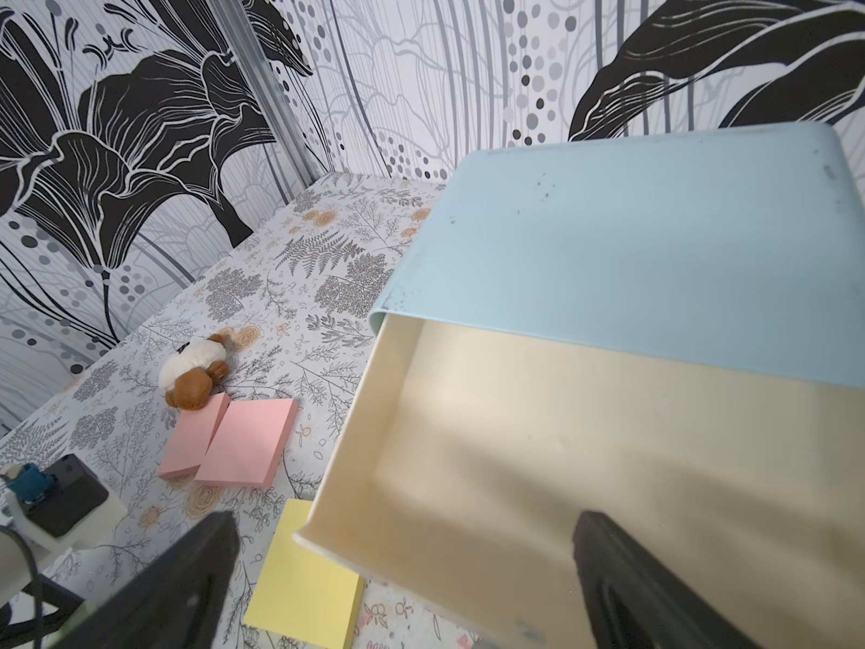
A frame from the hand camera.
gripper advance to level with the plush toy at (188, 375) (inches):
10
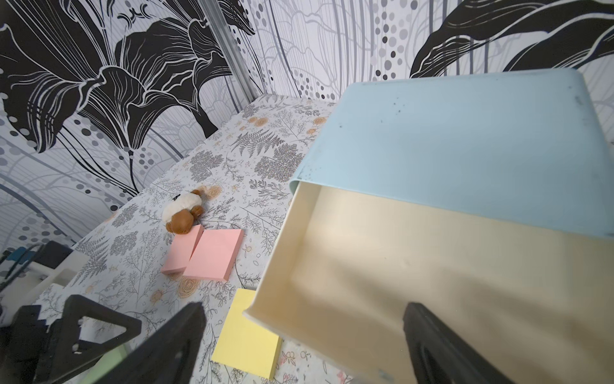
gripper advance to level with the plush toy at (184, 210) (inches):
11
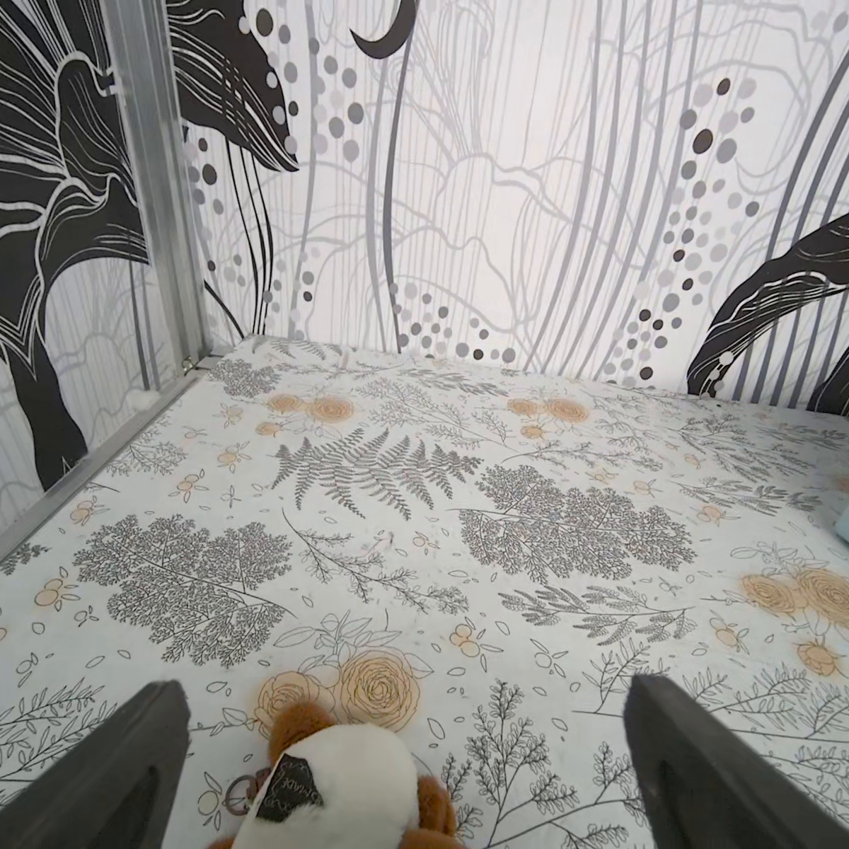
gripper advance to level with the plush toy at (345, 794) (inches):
1
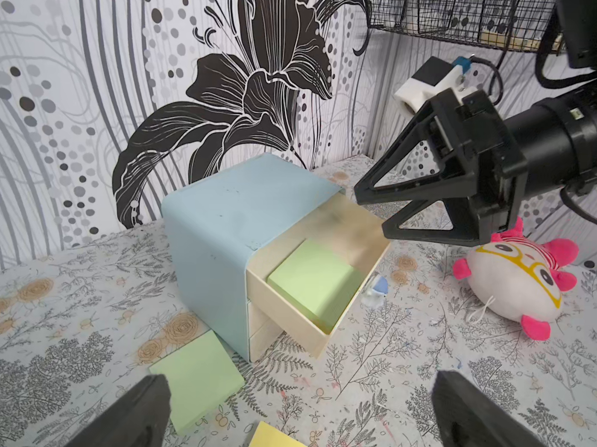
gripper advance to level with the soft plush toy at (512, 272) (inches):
10
